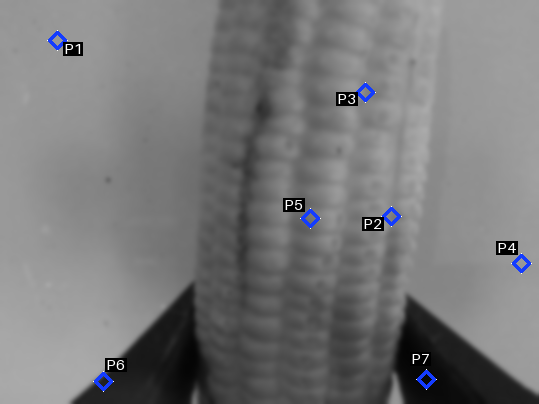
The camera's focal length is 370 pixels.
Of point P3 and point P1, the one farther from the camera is point P1.
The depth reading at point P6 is 6.3 cm.
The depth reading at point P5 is 6.6 cm.
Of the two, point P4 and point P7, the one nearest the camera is point P7.
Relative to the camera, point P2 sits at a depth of 7.1 cm.
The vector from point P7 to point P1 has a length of 13.2 cm.
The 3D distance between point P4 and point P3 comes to 8.6 cm.
